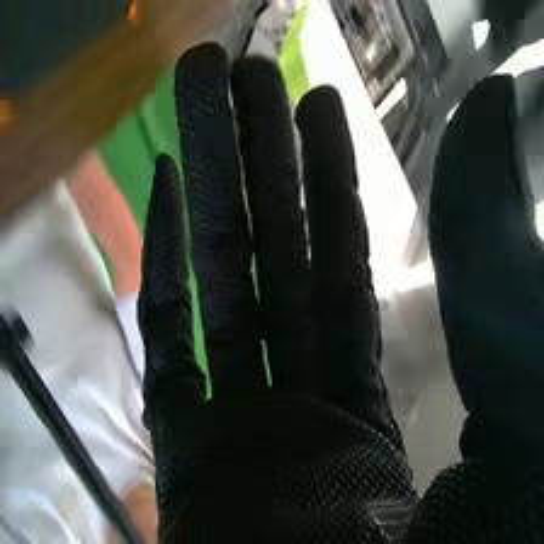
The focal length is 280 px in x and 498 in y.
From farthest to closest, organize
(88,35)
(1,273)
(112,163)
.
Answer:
1. (112,163)
2. (1,273)
3. (88,35)

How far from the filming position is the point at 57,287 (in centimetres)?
59.7

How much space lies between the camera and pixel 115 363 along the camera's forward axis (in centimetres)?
65.4

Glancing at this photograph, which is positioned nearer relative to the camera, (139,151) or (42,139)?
(42,139)

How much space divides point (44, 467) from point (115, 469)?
0.133 metres

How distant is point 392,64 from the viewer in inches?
144.72

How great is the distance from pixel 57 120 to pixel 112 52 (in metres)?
0.077

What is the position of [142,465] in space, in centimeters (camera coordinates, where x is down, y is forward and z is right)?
(27.2, 67.5, -32.8)

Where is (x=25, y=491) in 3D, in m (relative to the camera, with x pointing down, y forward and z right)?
(0.256, 0.561, -0.512)

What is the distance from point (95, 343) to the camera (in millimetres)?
635

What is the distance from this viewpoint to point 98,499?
0.353 meters

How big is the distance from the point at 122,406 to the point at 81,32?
523 millimetres

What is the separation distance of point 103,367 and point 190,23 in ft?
1.607

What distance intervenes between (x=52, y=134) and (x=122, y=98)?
95 millimetres

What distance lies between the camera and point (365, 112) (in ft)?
7.548

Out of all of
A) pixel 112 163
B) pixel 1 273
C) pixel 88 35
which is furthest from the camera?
pixel 112 163

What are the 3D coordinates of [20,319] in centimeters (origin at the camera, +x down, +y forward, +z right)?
(3.5, 34.7, -32.4)

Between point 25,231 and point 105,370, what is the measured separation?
0.746 ft

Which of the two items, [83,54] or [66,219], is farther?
[66,219]

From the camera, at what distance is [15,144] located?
0.926 ft

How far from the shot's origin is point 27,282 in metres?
0.567

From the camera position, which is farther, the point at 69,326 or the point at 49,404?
the point at 69,326

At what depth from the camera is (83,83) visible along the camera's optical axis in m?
0.317
